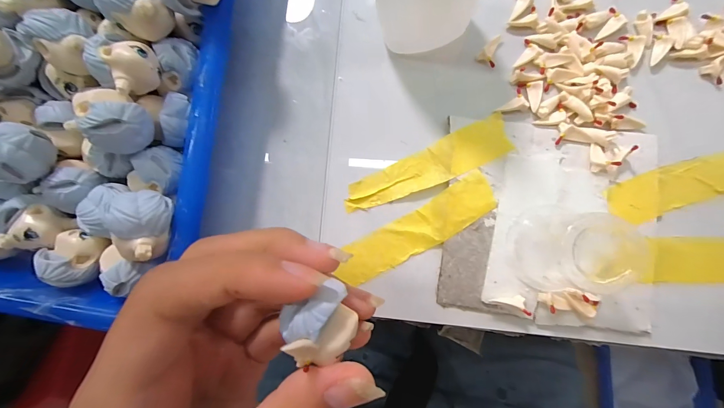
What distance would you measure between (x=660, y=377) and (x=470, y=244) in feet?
3.560

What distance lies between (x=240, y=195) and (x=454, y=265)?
0.354ft

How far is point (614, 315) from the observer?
0.445ft

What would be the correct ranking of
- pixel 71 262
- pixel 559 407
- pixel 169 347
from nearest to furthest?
pixel 169 347 → pixel 71 262 → pixel 559 407

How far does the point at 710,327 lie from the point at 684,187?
0.062 meters

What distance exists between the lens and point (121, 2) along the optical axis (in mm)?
120

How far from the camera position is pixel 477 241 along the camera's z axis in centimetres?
14.3

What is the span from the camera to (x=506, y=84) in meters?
0.154

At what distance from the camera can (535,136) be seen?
0.147m

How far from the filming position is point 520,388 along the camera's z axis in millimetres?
288

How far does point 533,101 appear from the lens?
0.147 metres

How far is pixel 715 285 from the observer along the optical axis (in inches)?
5.31

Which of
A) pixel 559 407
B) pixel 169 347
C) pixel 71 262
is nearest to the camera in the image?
pixel 169 347

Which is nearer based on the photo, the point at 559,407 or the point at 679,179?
the point at 679,179

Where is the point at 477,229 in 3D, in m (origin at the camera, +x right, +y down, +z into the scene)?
(0.054, 0.012, 0.144)

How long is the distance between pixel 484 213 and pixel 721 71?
0.418 feet

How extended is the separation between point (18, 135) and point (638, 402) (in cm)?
126.1

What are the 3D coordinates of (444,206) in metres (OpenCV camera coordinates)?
(0.039, 0.001, 0.147)

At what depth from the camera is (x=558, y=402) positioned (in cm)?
29.1

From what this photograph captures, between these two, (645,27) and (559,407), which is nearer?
(645,27)

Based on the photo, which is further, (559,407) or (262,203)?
(559,407)

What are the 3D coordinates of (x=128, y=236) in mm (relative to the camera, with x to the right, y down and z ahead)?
(-90, 13, 118)

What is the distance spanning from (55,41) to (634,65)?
253 millimetres
